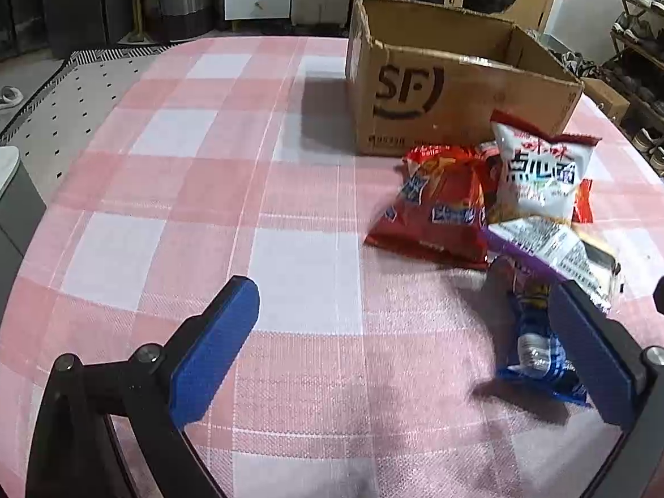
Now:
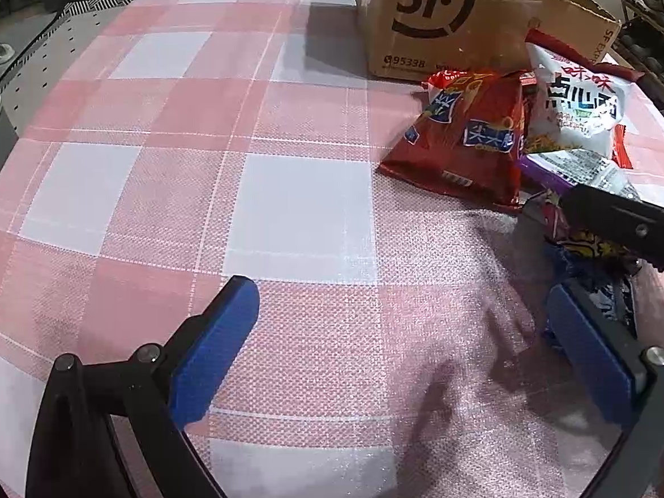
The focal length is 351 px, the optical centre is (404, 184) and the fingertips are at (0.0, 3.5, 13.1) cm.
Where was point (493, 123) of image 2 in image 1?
[454, 203]
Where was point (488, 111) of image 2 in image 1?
[448, 195]
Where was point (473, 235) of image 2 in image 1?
[444, 292]
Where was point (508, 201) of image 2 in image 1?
[477, 260]
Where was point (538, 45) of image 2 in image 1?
[501, 123]
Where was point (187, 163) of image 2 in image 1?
[206, 236]
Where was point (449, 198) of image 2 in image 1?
[426, 261]
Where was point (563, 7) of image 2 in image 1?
[525, 80]
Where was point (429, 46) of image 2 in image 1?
[407, 126]
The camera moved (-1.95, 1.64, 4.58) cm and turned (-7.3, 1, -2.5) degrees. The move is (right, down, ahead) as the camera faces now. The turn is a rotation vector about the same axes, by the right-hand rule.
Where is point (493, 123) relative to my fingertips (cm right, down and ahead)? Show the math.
In image 1: (454, 203)
Lens distortion: small
Without the rotation = (454, 203) rotated by (7.3, -1, 2.5) degrees = (448, 160)
Shift in x = 448 - 493 = -45 px
Pixels from centre = 448 - 404 = 44 px
Depth = (focal length · move right - pixels from centre · move ahead) / shift = (351 · (-1.95) - 44 · 4.58) / (-45) = (-684.45 - 201.52) / (-45) = -885.97 / (-45) = 19.7 cm
Right of the camera ≈ 5.2 cm
Down from the camera ≈ -3.6 cm
Offset = (right, down, depth) - fingertips = (5.2, -3.6, 19.7) - (0.0, 3.5, 13.1) = (5.2, -7.1, 6.6) cm
If I closed now, would that point be between the fingertips? no
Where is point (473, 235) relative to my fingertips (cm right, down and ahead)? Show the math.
In image 1: (444, 292)
Lens distortion: small
Without the rotation = (444, 292) rotated by (7.3, -1, 2.5) degrees = (433, 246)
Shift in x = 433 - 473 = -40 px
Pixels from centre = 433 - 404 = 29 px
Depth = (focal length · move right - pixels from centre · move ahead) / shift = (351 · (-1.95) - 29 · 4.58) / (-40) = (-684.45 - 132.82) / (-40) = -817.27 / (-40) = 20.4 cm
Right of the camera = (x - centre x) · depth / focal length = (473 - 404) · 20.4 / 351 = 4.0 cm
Down from the camera = (y - centre y) · depth / focal length = (235 - 184) · 20.4 / 351 = 3.0 cm
Offset = (right, down, depth) - fingertips = (4.0, 3.0, 20.4) - (0.0, 3.5, 13.1) = (4.0, -0.5, 7.3) cm
If I closed now, would that point be between the fingertips? no
